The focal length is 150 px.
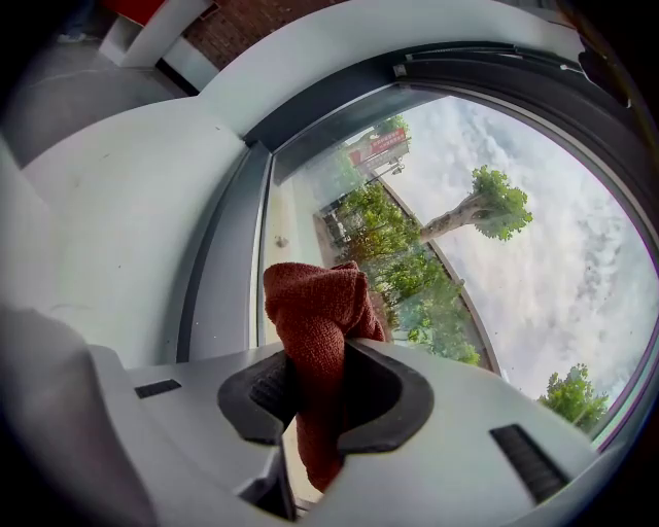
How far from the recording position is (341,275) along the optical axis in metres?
0.09

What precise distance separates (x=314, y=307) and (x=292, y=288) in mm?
16

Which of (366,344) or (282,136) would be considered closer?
(366,344)

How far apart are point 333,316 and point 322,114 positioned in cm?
65.9

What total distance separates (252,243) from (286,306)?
7.61 inches

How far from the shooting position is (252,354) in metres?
0.07

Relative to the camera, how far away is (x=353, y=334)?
3.71 inches

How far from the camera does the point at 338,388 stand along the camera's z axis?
0.238 ft

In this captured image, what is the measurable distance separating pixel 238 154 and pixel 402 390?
0.61m

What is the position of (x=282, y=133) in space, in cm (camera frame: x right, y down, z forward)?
(-16.9, -46.4, 46.9)

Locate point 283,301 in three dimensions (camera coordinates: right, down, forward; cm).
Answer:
(-2.5, 2.3, 8.2)

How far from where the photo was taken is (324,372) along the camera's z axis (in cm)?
7.2

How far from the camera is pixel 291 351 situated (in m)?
0.07

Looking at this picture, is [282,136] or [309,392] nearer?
[309,392]

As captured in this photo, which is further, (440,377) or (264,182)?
(264,182)

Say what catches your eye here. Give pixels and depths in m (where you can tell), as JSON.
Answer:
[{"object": "window glass", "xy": [484, 268]}, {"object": "bunched red cloth", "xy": [313, 304], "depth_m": 0.081}]

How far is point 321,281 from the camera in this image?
84mm

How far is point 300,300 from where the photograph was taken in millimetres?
81
